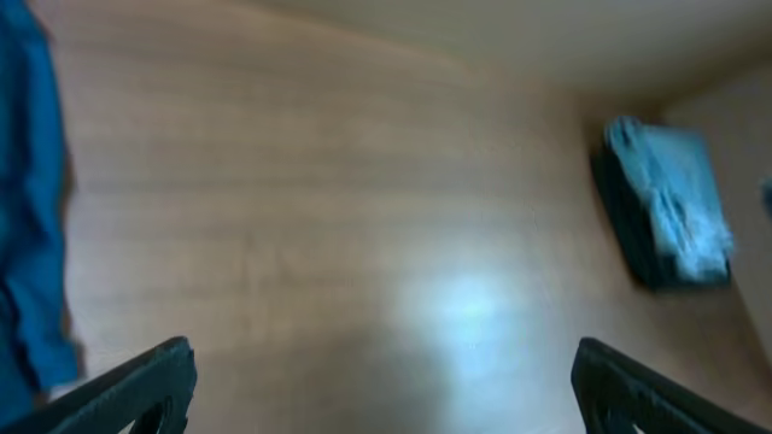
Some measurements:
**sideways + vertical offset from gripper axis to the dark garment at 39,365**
Move the gripper 22.7 centimetres left and 12.7 centimetres down.

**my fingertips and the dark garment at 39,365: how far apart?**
Estimated at 28.4 centimetres.

